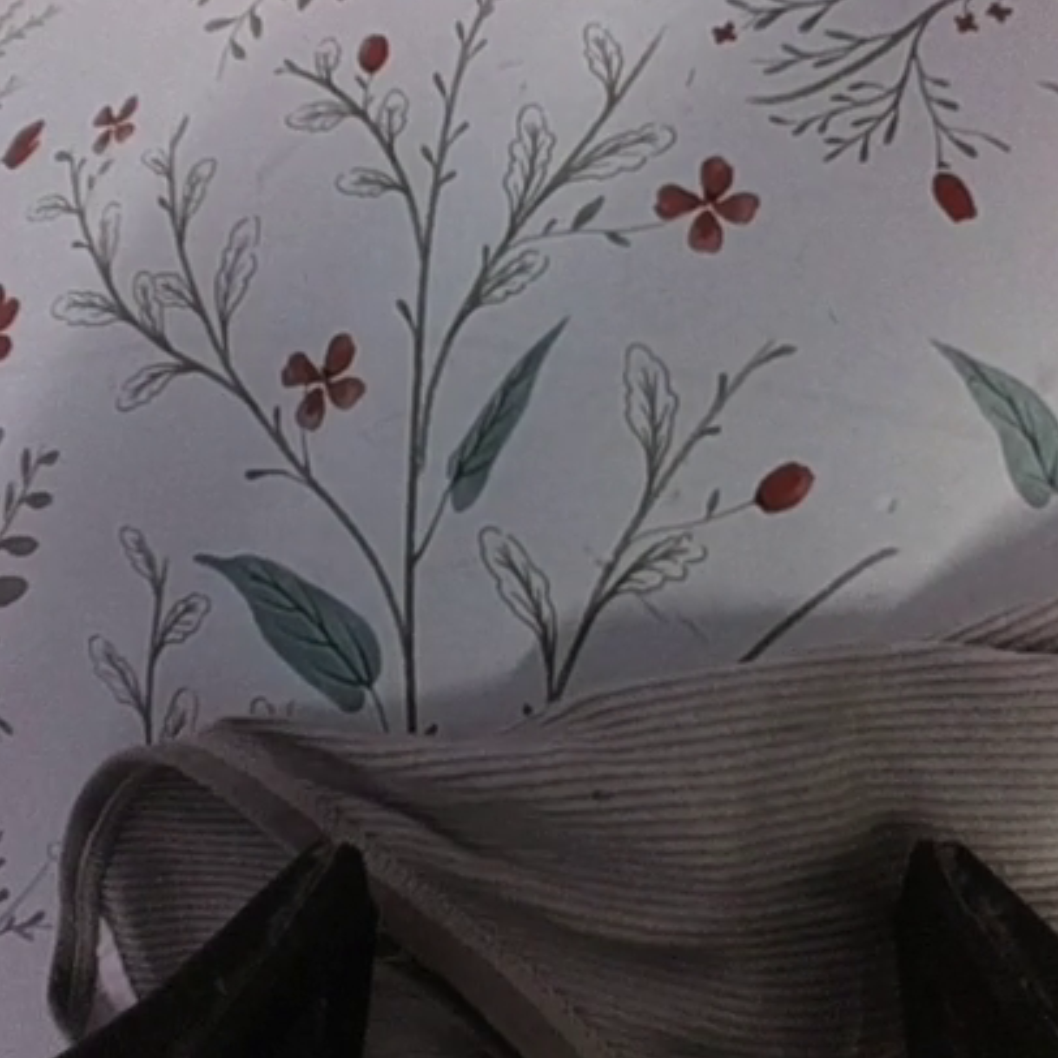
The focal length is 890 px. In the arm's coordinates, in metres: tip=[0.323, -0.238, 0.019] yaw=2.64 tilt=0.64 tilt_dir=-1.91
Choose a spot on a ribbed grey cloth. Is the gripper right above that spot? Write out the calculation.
Ribbed grey cloth: at (644, 879)
Where the gripper would land: (636, 892)
Offset right in the picture ~ 0.000 m
Offset up in the picture ~ 0.001 m
Picture right, in the arm's axes = (cos(yaw), sin(yaw)) = (cos(2.64), sin(2.64)) = (-0.877, 0.481)
Picture up, in the arm's axes = (-sin(yaw), cos(yaw)) = (-0.481, -0.877)
Move = offset right * picture right + offset up * picture up = 0.000 * (-0.877, 0.481) + 0.001 * (-0.481, -0.877) = (0.000, -0.001) m
Target = tip + move = (0.323, -0.238) + (0.000, -0.001) = (0.323, -0.239) m
Length of the move = sqrt(0.000**2 + (-0.001)**2) = 0.001 m
Lined up (within 0.02 m)? 0.001 < 0.02, so yes
